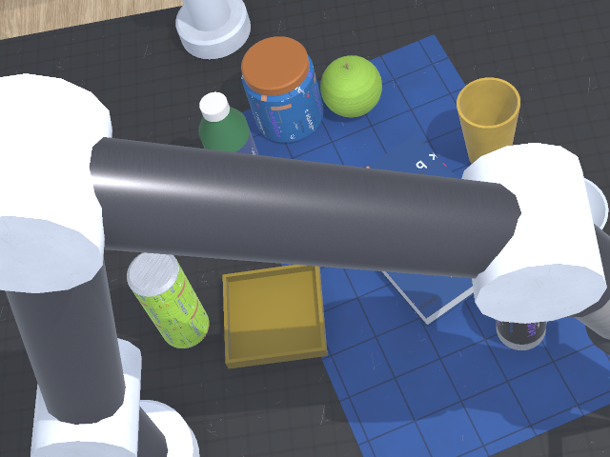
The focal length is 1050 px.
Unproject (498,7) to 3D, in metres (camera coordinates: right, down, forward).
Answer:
(0.241, -0.276, 1.302)

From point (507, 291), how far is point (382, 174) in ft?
0.401

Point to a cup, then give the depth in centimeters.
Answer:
(488, 110), 116.4 centimeters

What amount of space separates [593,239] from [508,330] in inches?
13.20

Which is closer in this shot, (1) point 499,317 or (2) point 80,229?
(2) point 80,229

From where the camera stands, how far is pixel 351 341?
3.620 feet

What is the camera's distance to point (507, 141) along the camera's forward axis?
113.1cm

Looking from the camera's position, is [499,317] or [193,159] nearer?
[193,159]

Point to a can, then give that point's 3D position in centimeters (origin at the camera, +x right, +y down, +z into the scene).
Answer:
[168, 299], at (-13.5, 7.0, 103.4)

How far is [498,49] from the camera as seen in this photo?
4.162 ft

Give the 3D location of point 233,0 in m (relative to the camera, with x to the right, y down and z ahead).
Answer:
(-0.090, -0.291, 1.332)

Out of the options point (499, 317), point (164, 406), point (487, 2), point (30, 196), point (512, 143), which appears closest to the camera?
point (30, 196)

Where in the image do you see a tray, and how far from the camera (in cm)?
(274, 315), 113.0 cm

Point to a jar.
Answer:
[282,89]

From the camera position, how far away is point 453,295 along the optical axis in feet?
3.563

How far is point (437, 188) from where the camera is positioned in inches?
27.35

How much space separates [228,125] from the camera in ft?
3.686

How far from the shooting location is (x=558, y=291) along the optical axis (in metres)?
0.722

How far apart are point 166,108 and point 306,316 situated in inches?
13.87

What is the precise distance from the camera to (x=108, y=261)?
3.952ft

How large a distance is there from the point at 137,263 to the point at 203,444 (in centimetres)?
20.0
